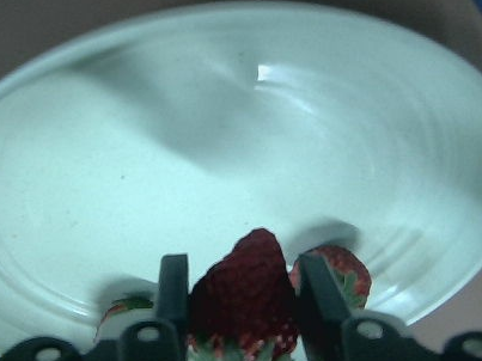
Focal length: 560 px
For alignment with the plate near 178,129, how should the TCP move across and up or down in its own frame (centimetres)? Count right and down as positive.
(-2.0, -4.1)
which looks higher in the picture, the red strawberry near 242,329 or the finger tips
the finger tips
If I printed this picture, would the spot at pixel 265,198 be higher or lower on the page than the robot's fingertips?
higher
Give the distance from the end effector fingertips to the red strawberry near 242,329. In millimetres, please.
28
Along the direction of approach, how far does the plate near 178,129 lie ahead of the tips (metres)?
0.014
